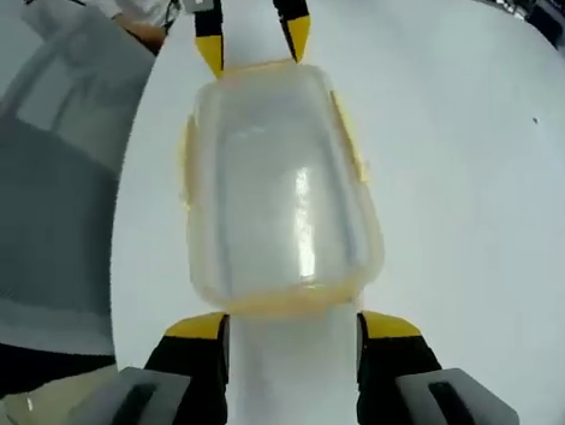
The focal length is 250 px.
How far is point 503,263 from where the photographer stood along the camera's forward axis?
18.0 cm

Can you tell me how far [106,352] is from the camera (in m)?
0.177

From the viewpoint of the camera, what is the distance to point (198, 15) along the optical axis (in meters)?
0.145

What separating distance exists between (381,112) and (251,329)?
0.823 ft

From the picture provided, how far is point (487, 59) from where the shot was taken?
0.931 ft

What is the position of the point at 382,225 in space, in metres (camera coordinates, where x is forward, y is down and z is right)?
(0.208, 0.012, 0.086)

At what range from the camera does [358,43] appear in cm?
29.8

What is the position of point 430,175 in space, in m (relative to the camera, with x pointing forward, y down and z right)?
(0.220, -0.035, 0.147)

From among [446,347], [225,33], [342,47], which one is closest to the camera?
[446,347]

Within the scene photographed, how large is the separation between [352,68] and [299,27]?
0.136 m

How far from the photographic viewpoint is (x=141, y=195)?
24.1cm

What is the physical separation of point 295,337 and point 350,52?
345 millimetres

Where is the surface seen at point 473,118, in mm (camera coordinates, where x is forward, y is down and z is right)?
(239, -114, 241)

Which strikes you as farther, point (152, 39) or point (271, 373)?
point (152, 39)

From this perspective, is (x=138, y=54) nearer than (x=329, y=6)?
Yes

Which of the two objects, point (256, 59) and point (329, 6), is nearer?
point (256, 59)

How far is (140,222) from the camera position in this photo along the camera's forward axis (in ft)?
0.756

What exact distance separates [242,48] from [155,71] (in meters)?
0.141

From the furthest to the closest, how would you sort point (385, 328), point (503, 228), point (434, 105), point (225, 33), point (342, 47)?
point (225, 33) > point (342, 47) > point (434, 105) > point (503, 228) > point (385, 328)

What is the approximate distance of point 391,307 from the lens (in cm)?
18.4

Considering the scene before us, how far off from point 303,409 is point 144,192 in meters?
0.256

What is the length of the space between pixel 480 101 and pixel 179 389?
0.411 m

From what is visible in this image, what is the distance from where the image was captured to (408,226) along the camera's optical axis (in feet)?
0.674
